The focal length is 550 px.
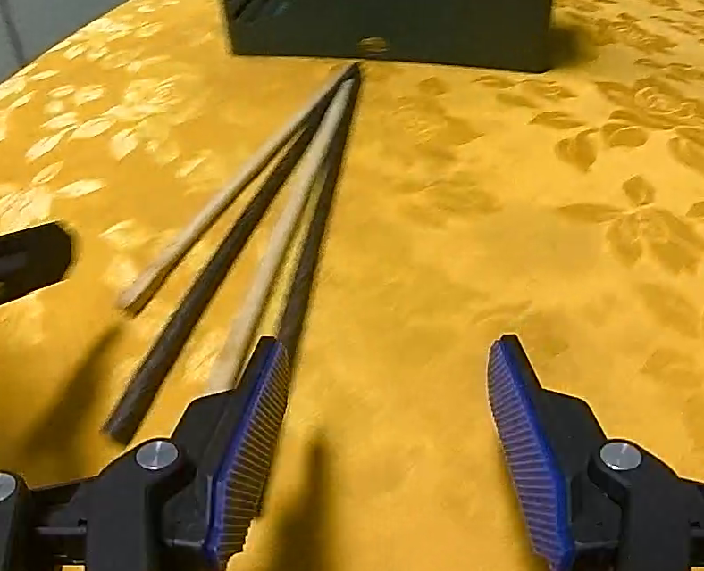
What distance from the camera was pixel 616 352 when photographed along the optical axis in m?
0.161

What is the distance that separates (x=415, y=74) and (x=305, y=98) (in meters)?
0.066

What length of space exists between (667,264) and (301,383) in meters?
0.139

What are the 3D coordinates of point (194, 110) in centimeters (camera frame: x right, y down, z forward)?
(-9.0, -9.7, 28.9)

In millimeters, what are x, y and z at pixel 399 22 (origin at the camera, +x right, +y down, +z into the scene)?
(27, -152, 293)

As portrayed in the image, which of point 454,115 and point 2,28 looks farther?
point 2,28

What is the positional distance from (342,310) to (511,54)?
200mm

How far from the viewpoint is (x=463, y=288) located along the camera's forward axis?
18.6 cm

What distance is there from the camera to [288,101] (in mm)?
288

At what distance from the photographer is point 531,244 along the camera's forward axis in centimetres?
19.7

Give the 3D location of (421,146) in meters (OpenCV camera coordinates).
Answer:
(0.032, -0.064, 0.246)

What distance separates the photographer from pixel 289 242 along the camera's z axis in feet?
0.676

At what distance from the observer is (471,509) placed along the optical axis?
0.436 feet

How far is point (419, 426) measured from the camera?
5.98 inches

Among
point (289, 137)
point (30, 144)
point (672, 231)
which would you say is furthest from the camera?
point (30, 144)

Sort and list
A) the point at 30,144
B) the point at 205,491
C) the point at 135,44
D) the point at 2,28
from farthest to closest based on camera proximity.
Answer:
the point at 2,28
the point at 135,44
the point at 30,144
the point at 205,491

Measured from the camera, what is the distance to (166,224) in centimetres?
22.2

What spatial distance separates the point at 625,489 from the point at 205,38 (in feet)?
1.292

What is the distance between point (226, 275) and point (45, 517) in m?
0.132

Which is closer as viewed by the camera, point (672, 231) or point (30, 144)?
point (672, 231)

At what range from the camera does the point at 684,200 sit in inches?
8.13

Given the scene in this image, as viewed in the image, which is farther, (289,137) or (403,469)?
(289,137)

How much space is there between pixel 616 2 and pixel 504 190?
0.302 meters
